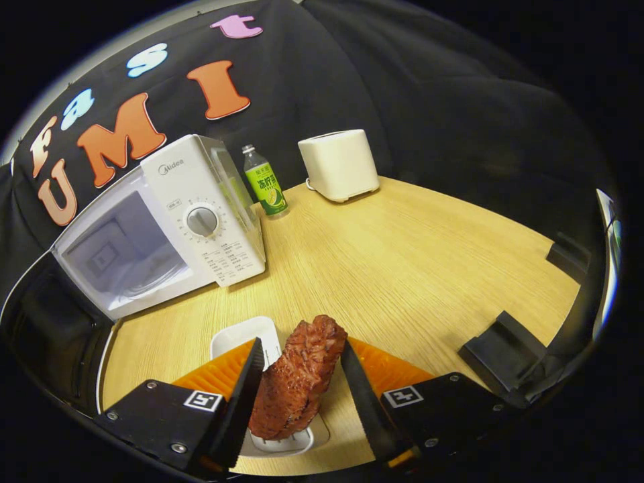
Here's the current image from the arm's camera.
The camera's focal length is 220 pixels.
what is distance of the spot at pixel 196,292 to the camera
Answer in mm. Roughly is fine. 316 millimetres
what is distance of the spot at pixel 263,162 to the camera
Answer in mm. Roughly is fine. 425 millimetres
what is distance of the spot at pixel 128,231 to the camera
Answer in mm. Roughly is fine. 387 millimetres
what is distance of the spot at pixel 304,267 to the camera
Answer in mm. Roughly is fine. 299 millimetres
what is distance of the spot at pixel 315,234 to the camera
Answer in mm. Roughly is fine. 372 millimetres
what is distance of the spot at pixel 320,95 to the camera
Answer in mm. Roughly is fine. 577 millimetres
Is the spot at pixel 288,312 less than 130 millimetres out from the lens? no
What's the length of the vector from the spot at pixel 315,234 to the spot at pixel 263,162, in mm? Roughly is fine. 222 millimetres
